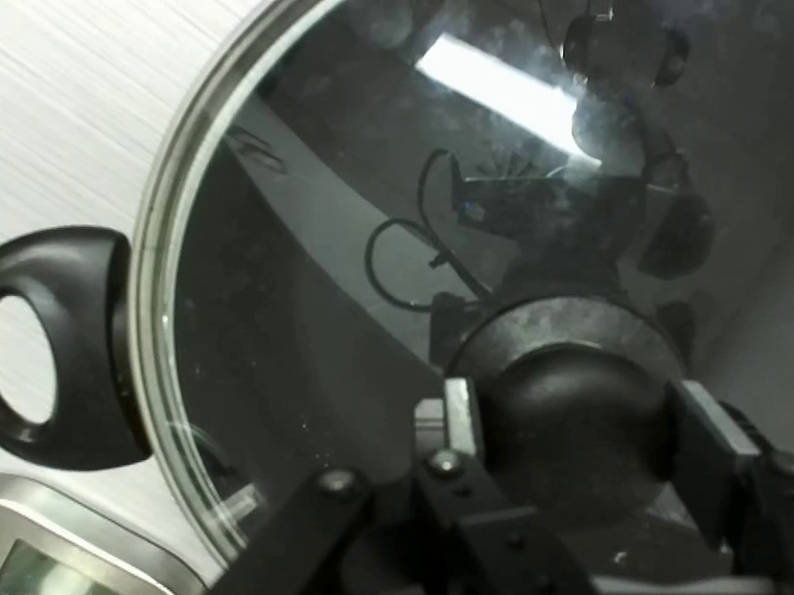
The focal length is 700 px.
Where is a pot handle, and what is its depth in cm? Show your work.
Pixel: (89, 365)
Edges: (28, 234), (53, 467)
Size in the image = sqrt((53 - 28)^2 + (467 - 234)^2) = 234 px
Physical size ≈ 7.5 cm
Depth = focal length * physical size / size in the image = 700 * 7.5 / 234 = 22.4 cm
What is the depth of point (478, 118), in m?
0.183
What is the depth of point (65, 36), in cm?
28.8
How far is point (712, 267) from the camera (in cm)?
19.4
